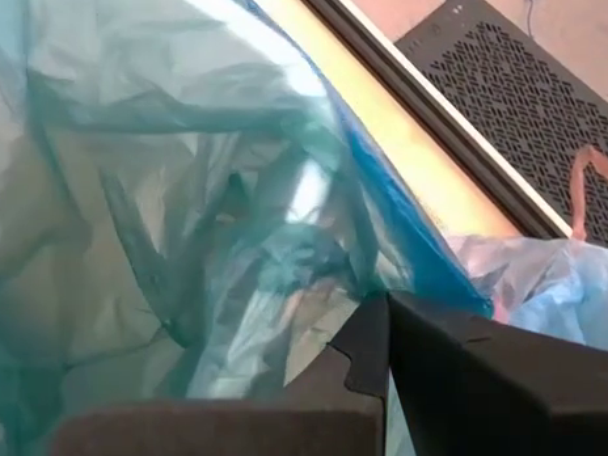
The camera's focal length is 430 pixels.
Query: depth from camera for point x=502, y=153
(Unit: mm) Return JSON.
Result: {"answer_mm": 619}
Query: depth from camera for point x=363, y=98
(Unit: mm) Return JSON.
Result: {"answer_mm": 413}
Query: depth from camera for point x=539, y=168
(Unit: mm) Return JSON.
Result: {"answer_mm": 614}
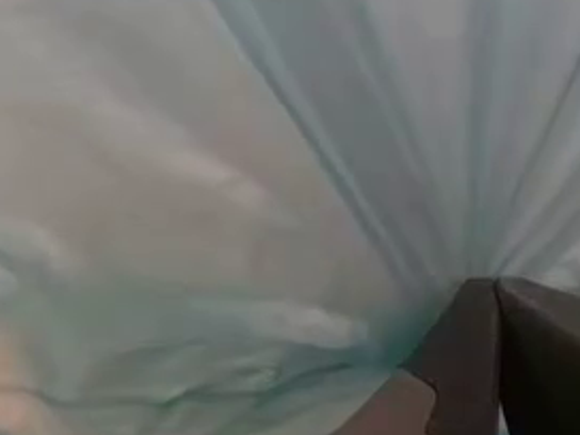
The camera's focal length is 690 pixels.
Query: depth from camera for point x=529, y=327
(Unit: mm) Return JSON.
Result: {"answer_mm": 80}
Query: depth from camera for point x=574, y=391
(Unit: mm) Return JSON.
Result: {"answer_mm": 66}
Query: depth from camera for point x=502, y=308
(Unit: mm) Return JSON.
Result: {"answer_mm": 90}
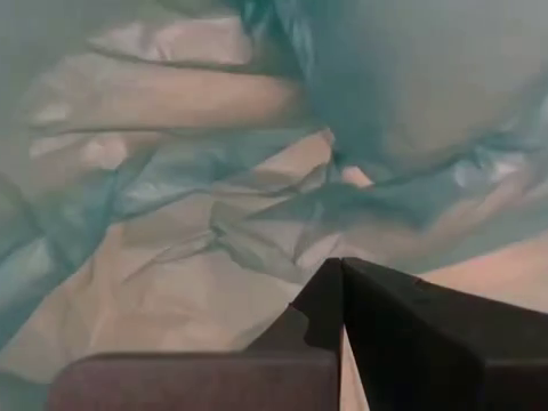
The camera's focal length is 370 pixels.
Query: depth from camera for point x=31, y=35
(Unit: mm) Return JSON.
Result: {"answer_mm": 260}
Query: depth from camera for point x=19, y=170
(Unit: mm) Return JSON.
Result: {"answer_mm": 264}
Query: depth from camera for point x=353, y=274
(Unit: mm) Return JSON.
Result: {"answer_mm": 89}
